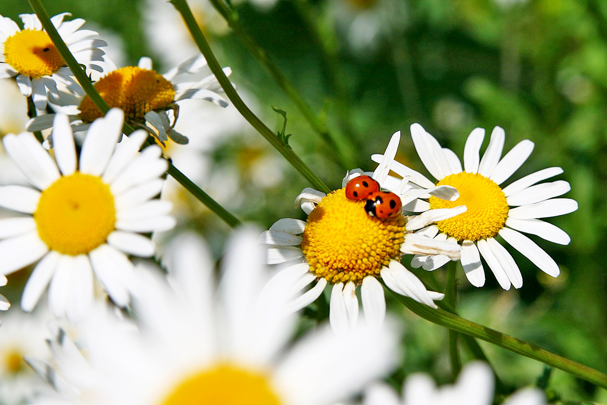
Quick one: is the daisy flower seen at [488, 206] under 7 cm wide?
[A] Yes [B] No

A

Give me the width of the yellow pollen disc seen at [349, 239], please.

1.6 cm.

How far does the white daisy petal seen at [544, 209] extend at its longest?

1.3 cm.

